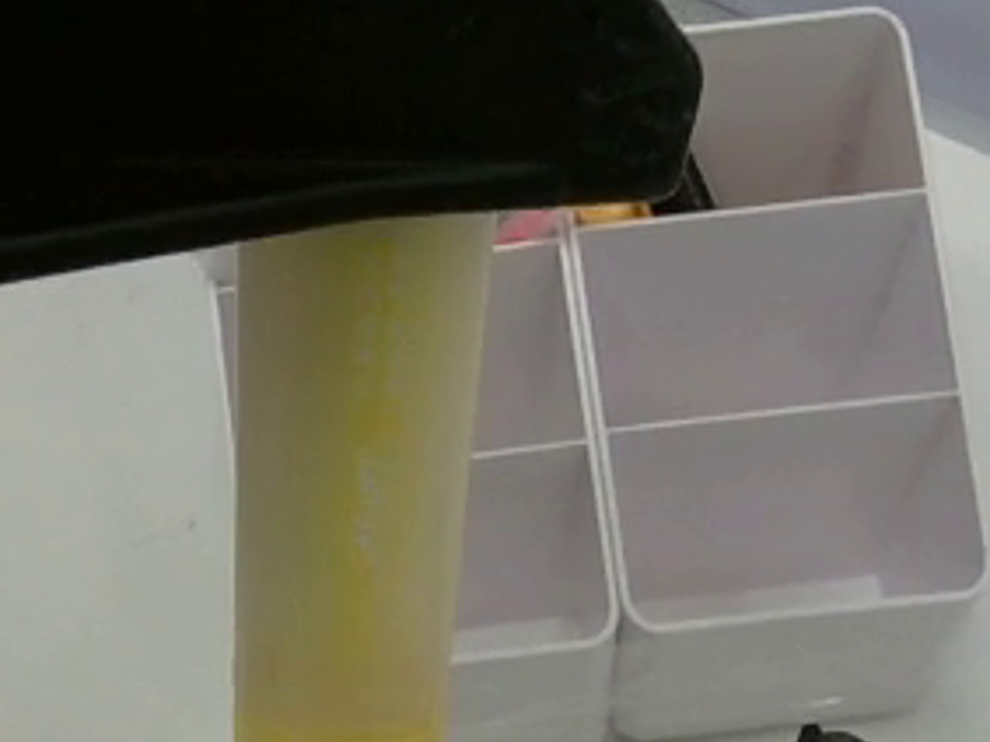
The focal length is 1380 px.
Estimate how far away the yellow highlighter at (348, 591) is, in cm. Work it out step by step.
Physical size ≈ 2.4 cm
Edge pixels: (235, 581), (454, 602)
Size in the image = sqrt((454 - 235)^2 + (602 - 581)^2) = 220 px
Depth = focal length * physical size / size in the image = 1380 * 2.4 / 220 = 15.1 cm
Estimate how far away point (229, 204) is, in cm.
10.6
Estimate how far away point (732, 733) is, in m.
0.41
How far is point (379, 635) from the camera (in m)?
0.15
